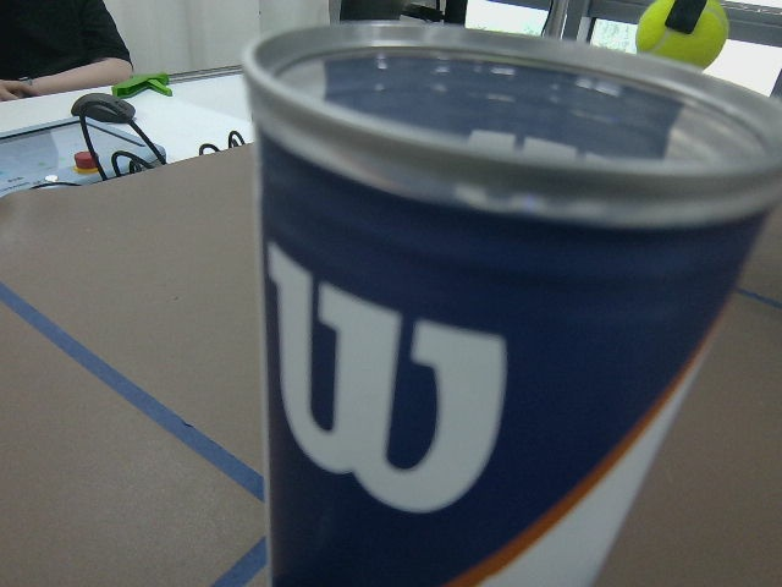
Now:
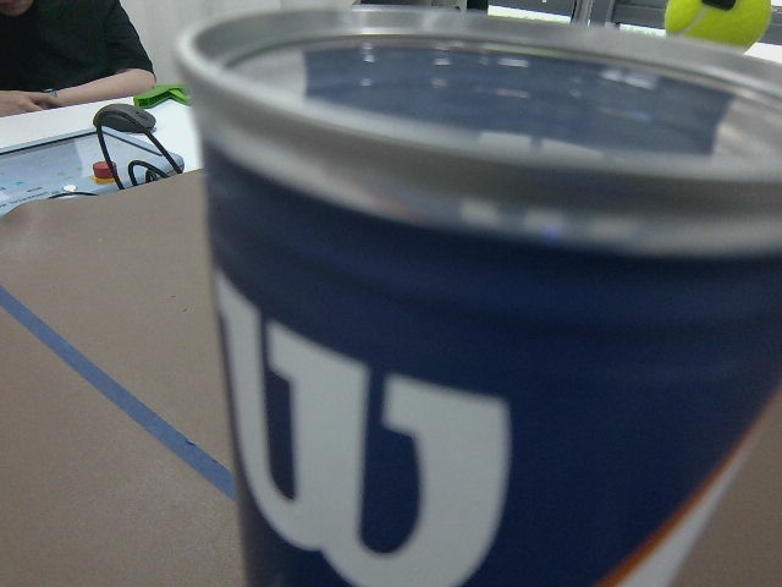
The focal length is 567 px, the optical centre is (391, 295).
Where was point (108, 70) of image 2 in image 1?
[84, 59]
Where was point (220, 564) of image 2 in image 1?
[221, 536]
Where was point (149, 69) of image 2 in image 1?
[126, 58]
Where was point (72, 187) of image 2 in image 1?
[54, 177]
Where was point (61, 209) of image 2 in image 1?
[48, 200]
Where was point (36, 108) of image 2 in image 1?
[11, 96]
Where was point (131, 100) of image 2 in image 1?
[109, 90]
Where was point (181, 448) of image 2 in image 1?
[178, 429]
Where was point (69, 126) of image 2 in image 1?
[47, 116]
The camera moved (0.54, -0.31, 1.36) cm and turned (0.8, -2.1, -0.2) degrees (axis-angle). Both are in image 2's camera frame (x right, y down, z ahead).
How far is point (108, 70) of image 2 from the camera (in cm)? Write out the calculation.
Match in image 1: (84, 59)
Lens distortion: small
With the camera's turn undone = (84, 59) rotated by (-0.8, 2.1, 0.2) degrees = (113, 72)
Shift in x = 113 - 108 = 5 px, too small to triangulate
Depth by eye ≈ 136.6 cm
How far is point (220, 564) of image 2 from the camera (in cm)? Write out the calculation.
Match in image 1: (221, 536)
Lens distortion: small
With the camera's turn undone = (221, 536) rotated by (-0.8, 2.1, 0.2) degrees = (242, 542)
Shift in x = 242 - 220 = 22 px
Pixels from centre = 242 - 391 = -149 px
Depth = (focal length * move right - pixels from centre * move ahead) / shift = (567 * 0.54 - (-149) * 1.36) / 22 = (306.18 - (-202.64)) / 22 = 508.82 / 22 = 23.1 cm
